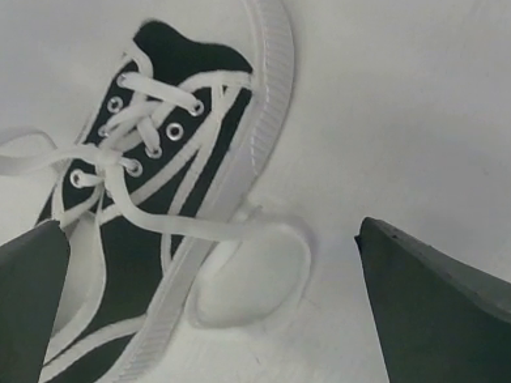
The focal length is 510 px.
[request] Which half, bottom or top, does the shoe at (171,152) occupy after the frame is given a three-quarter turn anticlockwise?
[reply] top
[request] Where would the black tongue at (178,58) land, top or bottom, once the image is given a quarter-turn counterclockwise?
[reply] bottom
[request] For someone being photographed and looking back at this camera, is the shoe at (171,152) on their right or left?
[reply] right
